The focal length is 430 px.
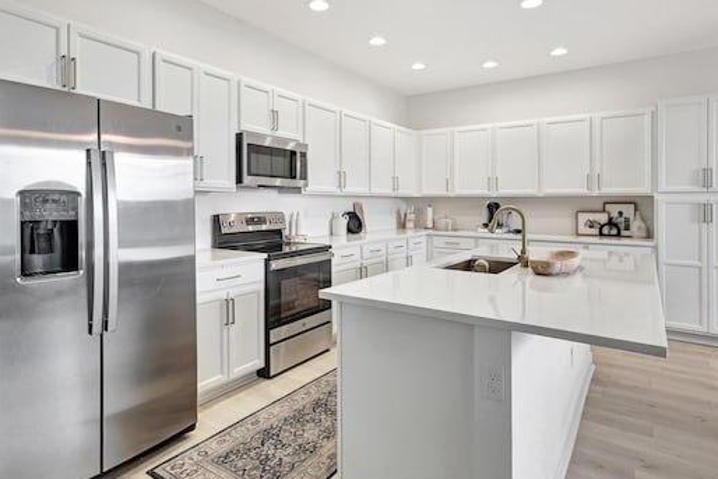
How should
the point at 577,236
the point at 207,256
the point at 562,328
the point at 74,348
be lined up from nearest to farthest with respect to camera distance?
the point at 562,328 → the point at 74,348 → the point at 207,256 → the point at 577,236

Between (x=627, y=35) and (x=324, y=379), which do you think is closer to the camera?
(x=324, y=379)

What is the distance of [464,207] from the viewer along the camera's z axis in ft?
18.6

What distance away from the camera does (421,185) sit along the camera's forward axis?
566 cm

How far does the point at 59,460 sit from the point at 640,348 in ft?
7.37

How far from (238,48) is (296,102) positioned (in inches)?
25.8

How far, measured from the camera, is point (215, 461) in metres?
2.18

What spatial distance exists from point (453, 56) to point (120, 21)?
10.1 ft

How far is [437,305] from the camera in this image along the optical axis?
1567 millimetres

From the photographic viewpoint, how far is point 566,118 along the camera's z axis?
460 cm

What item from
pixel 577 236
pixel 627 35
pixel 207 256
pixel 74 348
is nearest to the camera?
pixel 74 348

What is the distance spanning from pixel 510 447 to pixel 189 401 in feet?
5.71

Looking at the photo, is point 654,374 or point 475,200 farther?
point 475,200

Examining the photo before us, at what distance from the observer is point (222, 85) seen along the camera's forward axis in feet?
9.99

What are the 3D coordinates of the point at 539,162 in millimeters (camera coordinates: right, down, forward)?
(2051, -878, 4798)

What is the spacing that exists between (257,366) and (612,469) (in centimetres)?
217

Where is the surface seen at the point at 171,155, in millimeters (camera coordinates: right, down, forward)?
(-997, -448, 2230)

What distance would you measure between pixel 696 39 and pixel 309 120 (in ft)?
12.2

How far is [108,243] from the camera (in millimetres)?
1954

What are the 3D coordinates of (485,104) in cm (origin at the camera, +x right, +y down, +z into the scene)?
(163, -175, 541)

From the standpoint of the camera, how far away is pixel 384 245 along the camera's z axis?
449cm

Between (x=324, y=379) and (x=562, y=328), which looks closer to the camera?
(x=562, y=328)

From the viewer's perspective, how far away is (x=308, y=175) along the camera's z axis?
3.88m
